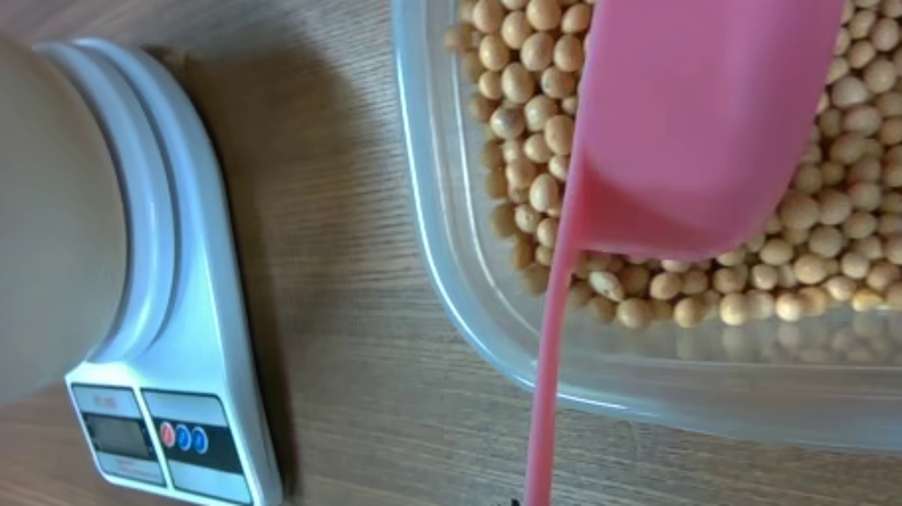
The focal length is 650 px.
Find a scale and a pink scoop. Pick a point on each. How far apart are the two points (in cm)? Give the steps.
Scale: at (163, 387), depth ~ 29.6 cm
Pink scoop: at (718, 16), depth ~ 9.9 cm
Gap across the image ~ 21.7 cm
Depth gap = 29.6 - 9.9 = 19.7 cm
Total distance = sqrt(gap across the image**2 + depth gap**2) = sqrt(21.7**2 + 19.7**2) = 29.3 cm
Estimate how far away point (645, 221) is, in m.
0.109
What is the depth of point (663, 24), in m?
0.100
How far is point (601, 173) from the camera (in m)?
0.107
